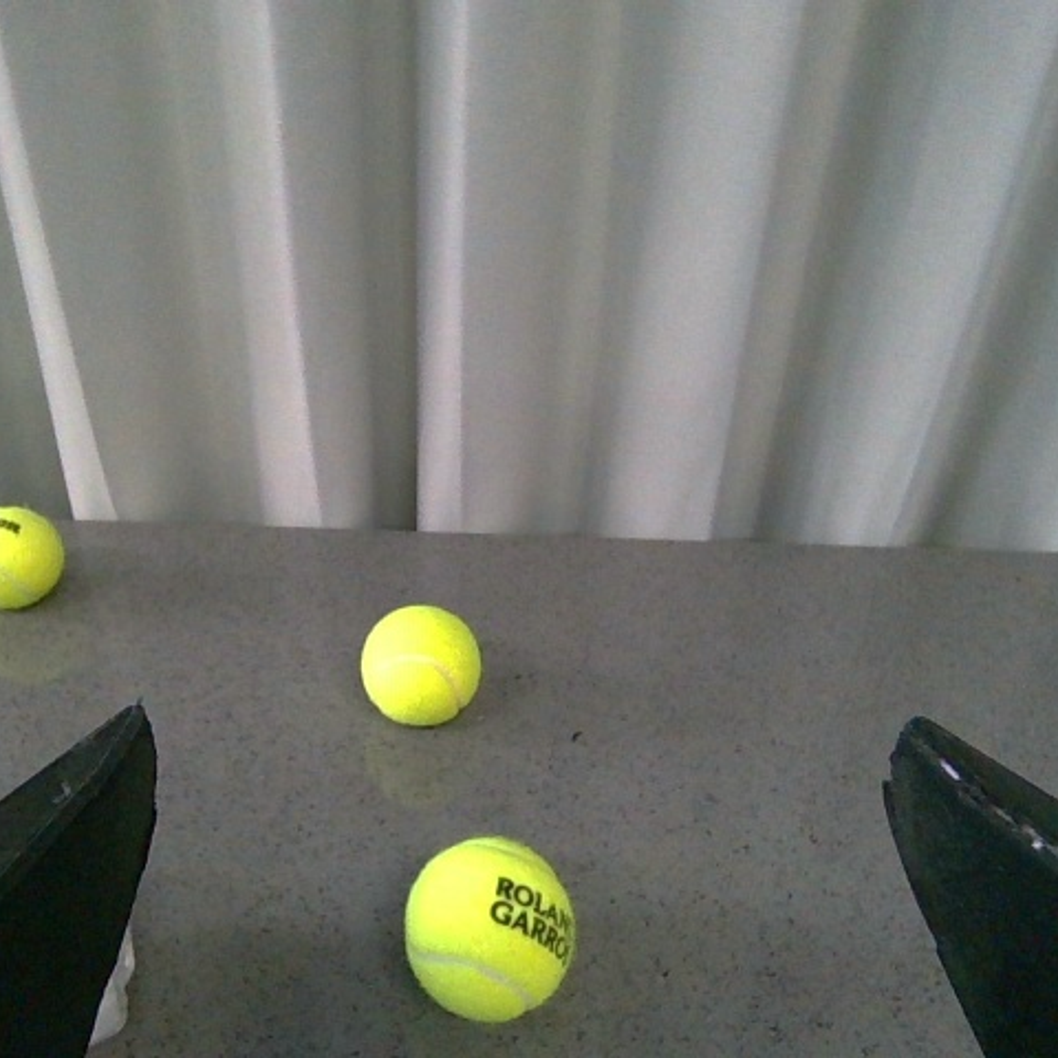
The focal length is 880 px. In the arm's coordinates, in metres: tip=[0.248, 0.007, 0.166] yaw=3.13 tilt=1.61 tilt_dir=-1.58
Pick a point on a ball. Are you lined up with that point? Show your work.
Ball: pixel (490, 929)
Where the gripper would land, going straight down: below the image
Error right in the image ≈ 0.006 m
Error up in the image ≈ 0.145 m
Image right, in the arm's axes = (cos(yaw), sin(yaw)) = (cos(3.13), sin(3.13)) = (-1.000, 0.012)
Image up, in the arm's axes = (-sin(yaw), cos(yaw)) = (-0.012, -1.000)
Move = error right × image right + error up × image up = 0.006 × (-1.000, 0.012) + 0.145 × (-0.012, -1.000) = (-0.008, -0.145) m
Target = tip + move = (0.248, 0.007) + (-0.008, -0.145) = (0.240, -0.138) m
Length of the move = √((-0.008)² + (-0.145)²) = 0.145 m
Lined up (within 0.02 m)? 0.145 ≥ 0.02, so no
